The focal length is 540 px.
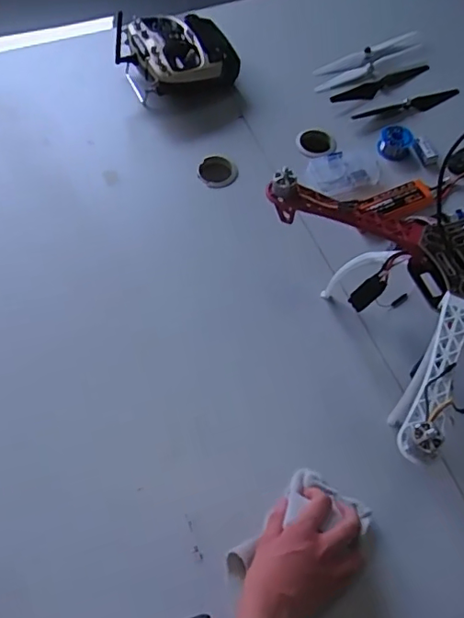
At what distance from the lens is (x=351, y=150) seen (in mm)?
902

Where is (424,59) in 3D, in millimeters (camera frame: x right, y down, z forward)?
(354, -461, 993)

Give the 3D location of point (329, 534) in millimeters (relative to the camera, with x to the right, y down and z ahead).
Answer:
(102, 238, 565)

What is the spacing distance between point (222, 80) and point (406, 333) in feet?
1.77

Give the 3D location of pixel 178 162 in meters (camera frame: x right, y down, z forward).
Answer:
(-0.089, -0.247, 0.903)

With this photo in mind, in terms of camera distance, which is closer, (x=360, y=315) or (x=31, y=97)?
(x=360, y=315)

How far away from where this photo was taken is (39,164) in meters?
0.91

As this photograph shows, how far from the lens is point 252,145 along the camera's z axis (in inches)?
35.07

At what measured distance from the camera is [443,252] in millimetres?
589

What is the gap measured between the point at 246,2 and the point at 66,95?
0.43 metres

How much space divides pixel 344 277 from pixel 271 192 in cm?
18.0

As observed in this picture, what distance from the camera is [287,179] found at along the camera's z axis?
24.23 inches

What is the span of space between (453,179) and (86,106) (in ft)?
2.06

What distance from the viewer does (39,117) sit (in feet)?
3.00

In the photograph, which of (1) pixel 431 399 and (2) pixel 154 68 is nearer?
(1) pixel 431 399

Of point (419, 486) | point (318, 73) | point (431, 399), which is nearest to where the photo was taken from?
point (431, 399)

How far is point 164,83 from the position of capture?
0.92m

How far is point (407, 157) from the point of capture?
895 mm

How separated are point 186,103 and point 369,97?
0.33 m

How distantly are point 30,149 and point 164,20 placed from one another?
0.33 meters

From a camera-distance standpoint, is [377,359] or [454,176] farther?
[454,176]

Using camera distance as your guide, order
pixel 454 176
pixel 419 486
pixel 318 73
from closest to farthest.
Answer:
pixel 419 486
pixel 454 176
pixel 318 73

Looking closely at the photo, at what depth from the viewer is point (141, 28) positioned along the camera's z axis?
918 millimetres
